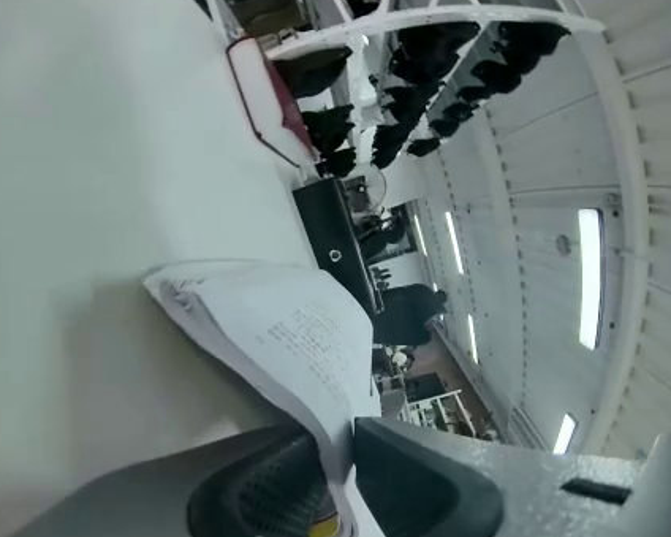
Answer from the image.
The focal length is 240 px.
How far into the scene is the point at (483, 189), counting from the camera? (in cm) 327.9
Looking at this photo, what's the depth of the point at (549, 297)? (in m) 2.328
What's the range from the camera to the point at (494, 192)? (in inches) 116.3
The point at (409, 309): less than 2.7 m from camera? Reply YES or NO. YES
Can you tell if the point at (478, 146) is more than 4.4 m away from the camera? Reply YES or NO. NO
